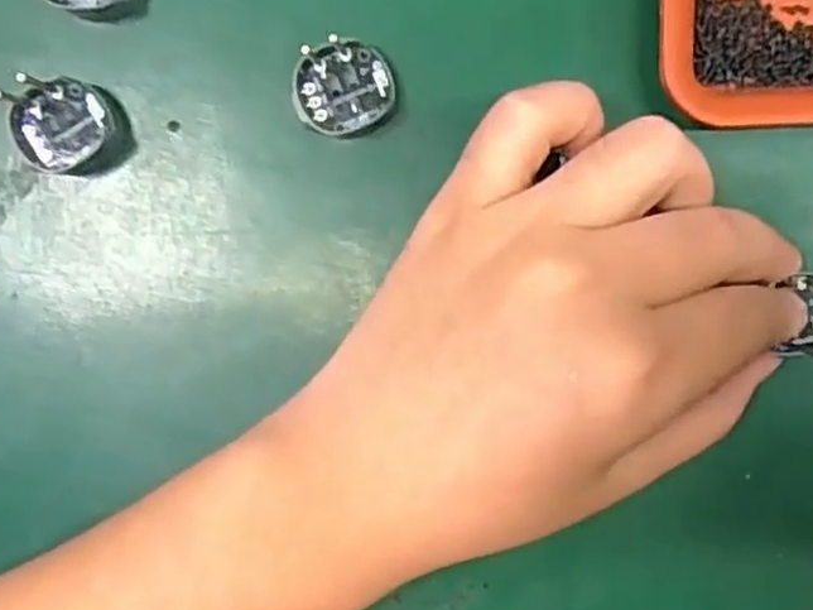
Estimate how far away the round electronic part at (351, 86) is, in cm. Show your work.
Opposite edges: (291, 87), (397, 87)
Physical span ~ 3.1 cm
Apparent span = 397 - 291 = 106 px
Focal length ~ 840 px
Distance from the camera = focal length * physical span / apparent span = 840 * 3.1 / 106 = 24.6 cm
